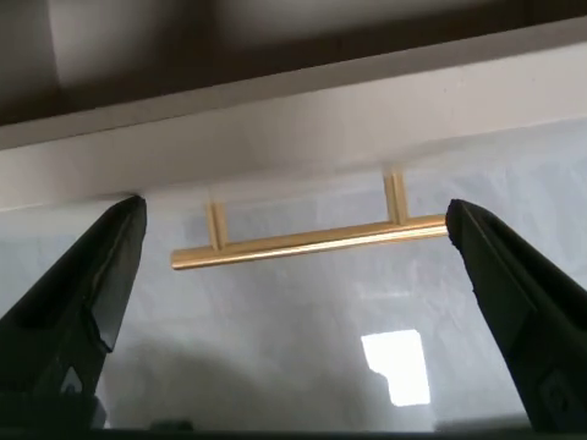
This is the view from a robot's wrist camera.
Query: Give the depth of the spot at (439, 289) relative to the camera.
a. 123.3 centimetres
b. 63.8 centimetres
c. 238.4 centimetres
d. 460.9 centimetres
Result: b
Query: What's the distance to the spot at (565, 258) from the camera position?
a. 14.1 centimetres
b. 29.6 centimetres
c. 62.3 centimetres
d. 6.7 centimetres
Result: c
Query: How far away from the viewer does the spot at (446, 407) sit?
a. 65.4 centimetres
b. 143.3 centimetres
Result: a
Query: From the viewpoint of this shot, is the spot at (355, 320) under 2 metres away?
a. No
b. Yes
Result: b
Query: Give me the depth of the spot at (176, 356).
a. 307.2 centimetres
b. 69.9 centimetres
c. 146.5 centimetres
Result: b
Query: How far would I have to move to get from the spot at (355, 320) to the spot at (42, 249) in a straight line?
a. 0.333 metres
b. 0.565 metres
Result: b
